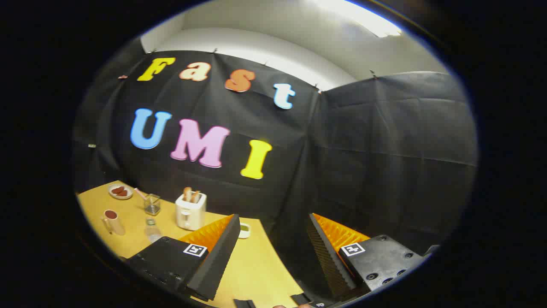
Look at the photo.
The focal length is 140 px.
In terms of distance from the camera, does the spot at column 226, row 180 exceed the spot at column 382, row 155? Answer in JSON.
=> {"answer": true}
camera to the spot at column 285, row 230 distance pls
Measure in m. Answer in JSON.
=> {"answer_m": 1.033}
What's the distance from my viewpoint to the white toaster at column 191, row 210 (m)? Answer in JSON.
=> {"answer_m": 0.534}
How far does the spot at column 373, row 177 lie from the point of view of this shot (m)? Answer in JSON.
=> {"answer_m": 0.637}
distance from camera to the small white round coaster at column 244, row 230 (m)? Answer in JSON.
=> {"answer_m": 0.686}
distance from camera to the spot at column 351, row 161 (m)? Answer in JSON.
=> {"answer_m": 0.791}
